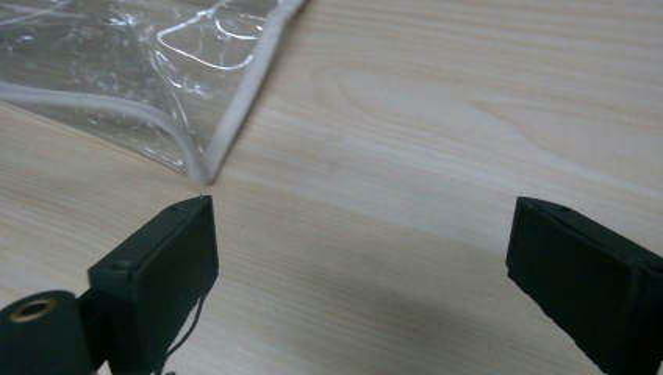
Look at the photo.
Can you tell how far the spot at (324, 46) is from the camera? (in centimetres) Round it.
19 cm
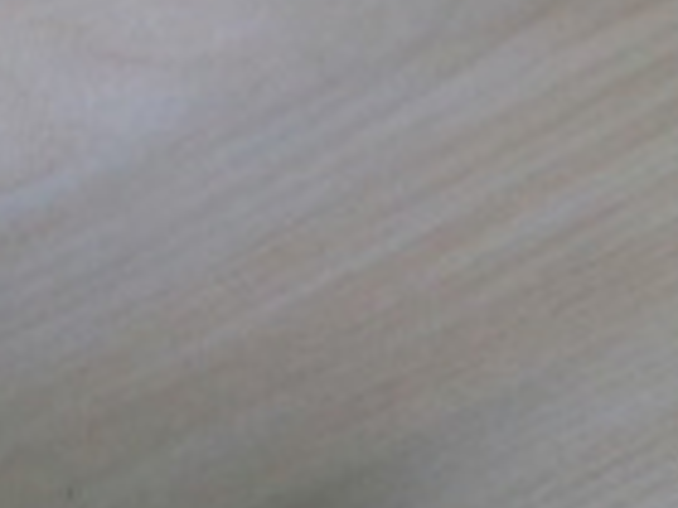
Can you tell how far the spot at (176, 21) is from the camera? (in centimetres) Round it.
16 cm
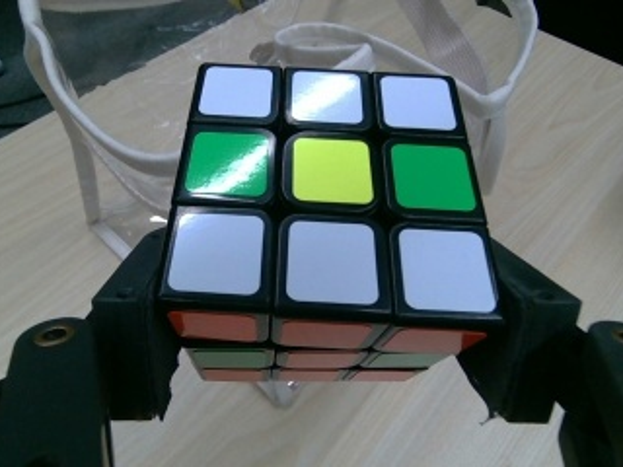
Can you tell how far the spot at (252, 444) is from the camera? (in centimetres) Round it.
24 cm
